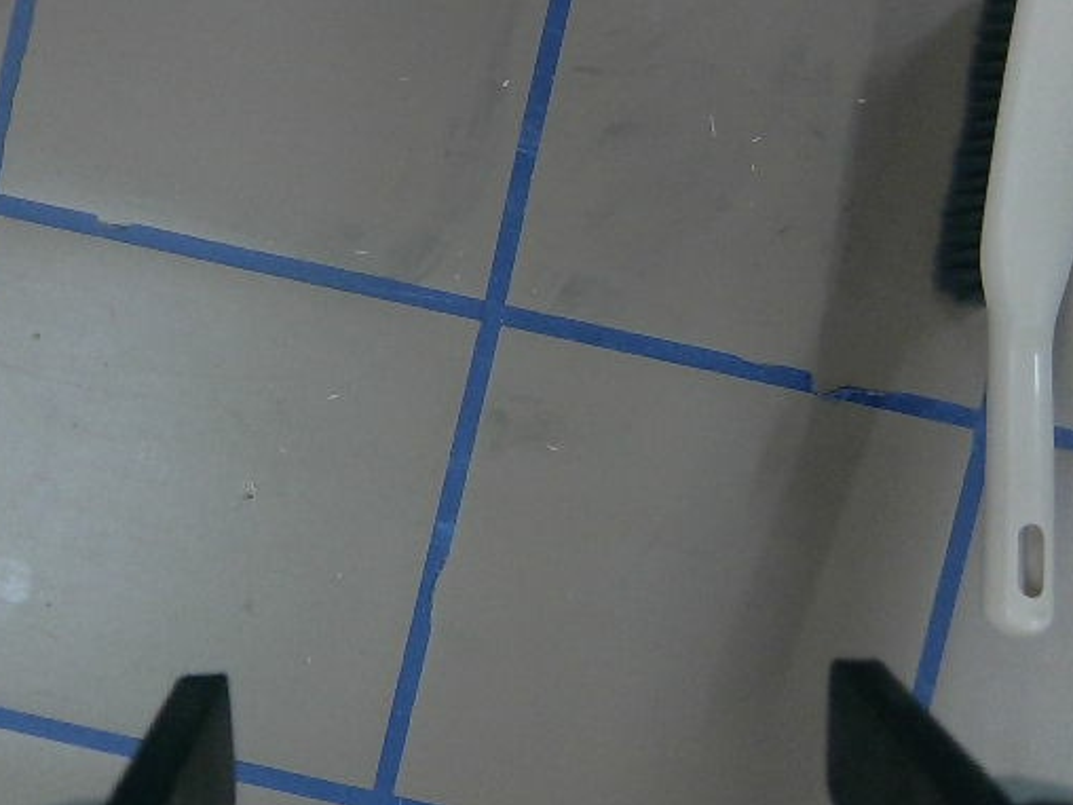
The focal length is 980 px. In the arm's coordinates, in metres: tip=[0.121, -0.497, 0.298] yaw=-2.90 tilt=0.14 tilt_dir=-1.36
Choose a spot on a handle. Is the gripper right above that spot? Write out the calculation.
Handle: pixel (1017, 508)
Where the gripper would land: (480, 485)
Offset right in the image ≈ 0.206 m
Offset up in the image ≈ -0.003 m
Image right, in the arm's axes = (cos(yaw), sin(yaw)) = (cos(-2.90), sin(-2.90)) = (-0.971, -0.239)
Image up, in the arm's axes = (-sin(yaw), cos(yaw)) = (0.239, -0.971)
Move = offset right × image right + offset up × image up = 0.206 × (-0.971, -0.239) + (-0.003) × (0.239, -0.971) = (-0.201, -0.046) m
Target = tip + move = (0.121, -0.497) + (-0.201, -0.046) = (-0.080, -0.543) m
Distance to move = √((-0.201)² + (-0.046)²) = 0.206 m
Lined up (within 0.02 m)? 0.206 ≥ 0.02, so no
